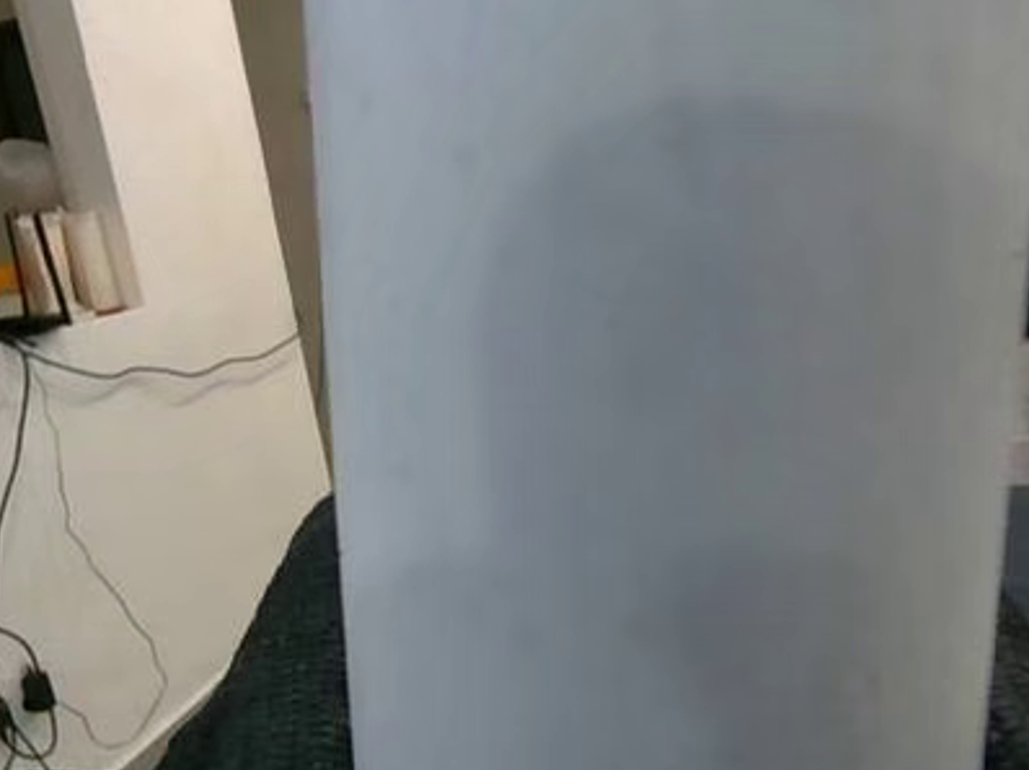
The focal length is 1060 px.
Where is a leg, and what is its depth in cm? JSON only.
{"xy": [681, 453], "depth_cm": 5.6}
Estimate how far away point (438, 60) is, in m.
0.06
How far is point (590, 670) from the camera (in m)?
0.06
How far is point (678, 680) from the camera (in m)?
0.06
